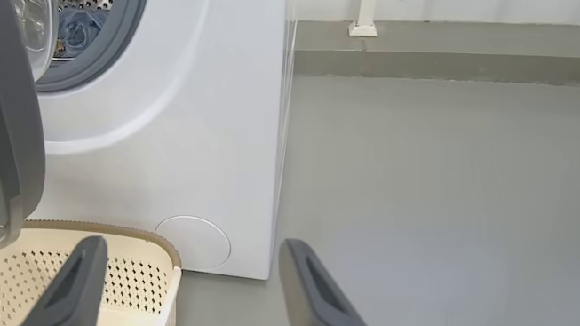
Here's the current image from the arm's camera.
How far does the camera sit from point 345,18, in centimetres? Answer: The camera is 116.0 cm from point 345,18.
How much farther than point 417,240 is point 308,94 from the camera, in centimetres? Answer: 36.5 cm farther.
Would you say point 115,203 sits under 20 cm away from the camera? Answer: Nope
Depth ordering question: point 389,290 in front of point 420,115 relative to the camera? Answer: Yep
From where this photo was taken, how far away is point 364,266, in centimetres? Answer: About 63.3 cm from the camera.
